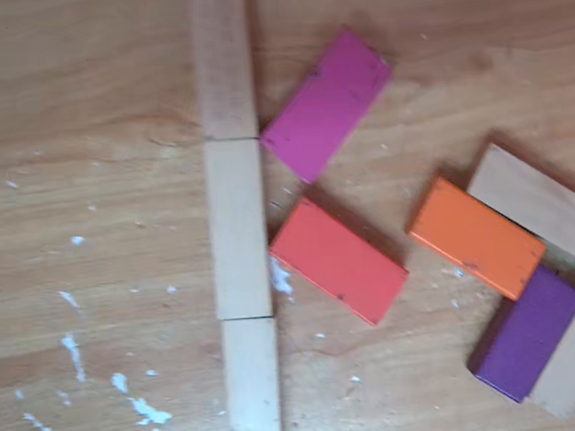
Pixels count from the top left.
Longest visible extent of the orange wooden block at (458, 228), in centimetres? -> 6.1 cm.
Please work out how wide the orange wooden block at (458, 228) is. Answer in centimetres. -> 2.9 cm.
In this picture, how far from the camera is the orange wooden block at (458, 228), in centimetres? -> 23.4 cm.
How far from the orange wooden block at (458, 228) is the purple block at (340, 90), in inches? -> 3.2 in.
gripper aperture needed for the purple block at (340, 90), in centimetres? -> 2.9 cm.
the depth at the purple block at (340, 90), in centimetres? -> 22.2 cm.
